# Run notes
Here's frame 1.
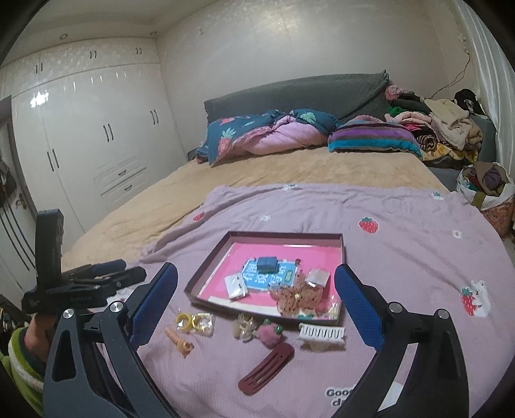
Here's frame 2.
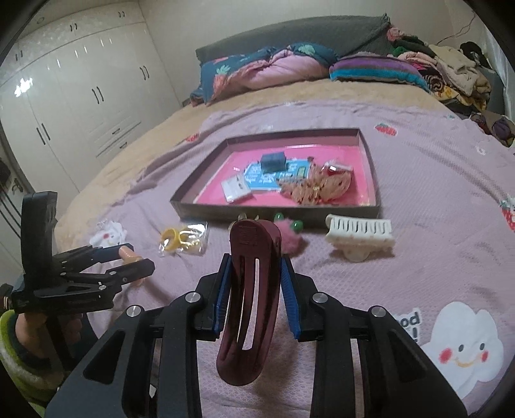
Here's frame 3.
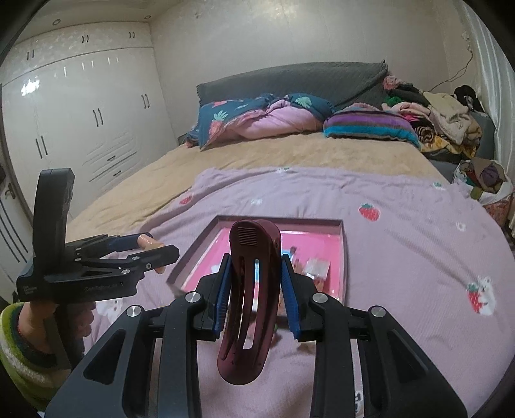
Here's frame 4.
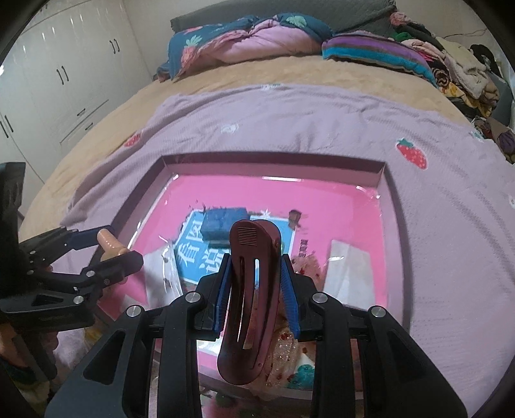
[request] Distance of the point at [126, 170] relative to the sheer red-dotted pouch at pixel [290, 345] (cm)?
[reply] 36.9 cm
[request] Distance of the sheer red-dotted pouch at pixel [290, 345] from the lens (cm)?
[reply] 10.7 cm
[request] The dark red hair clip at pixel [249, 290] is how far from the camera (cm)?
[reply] 11.1 cm
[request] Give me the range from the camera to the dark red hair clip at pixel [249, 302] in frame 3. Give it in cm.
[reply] 10.9 cm
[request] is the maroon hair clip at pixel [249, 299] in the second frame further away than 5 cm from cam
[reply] yes
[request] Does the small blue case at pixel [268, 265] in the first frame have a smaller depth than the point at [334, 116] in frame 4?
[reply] no
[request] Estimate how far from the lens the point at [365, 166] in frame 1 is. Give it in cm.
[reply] 85.4 cm
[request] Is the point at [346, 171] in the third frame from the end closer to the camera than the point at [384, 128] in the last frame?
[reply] yes
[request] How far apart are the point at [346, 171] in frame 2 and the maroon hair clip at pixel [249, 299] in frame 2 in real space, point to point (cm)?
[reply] 20.2 cm
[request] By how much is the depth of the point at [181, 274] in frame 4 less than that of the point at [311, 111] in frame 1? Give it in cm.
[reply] 105.6 cm
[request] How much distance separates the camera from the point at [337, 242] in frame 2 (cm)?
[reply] 18.6 cm
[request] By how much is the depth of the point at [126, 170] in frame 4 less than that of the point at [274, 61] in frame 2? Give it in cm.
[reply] 76.1 cm
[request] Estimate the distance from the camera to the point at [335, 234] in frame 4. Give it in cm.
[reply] 18.0 cm
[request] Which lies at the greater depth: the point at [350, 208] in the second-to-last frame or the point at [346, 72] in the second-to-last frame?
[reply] the point at [346, 72] in the second-to-last frame
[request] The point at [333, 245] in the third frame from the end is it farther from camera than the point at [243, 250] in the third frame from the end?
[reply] yes
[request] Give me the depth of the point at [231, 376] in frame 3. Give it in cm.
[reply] 9.0 cm
